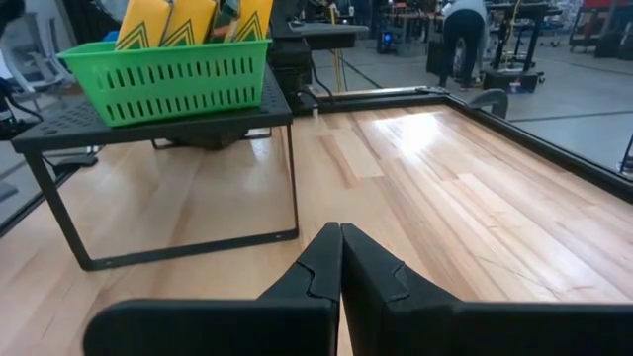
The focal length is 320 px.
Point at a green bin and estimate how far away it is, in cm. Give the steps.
Location: (150, 84)
Edges: (164, 47), (165, 117)
Span in pixels = √((165 - 164)² + (117 - 47)²) = 70 px
True span ≈ 5.4 cm
Depth = focal length × true span / span in pixels = 320 × 5.4 / 70 = 24.7 cm
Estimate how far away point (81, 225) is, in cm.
37.4
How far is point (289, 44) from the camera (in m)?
0.65
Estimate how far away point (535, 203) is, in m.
0.38
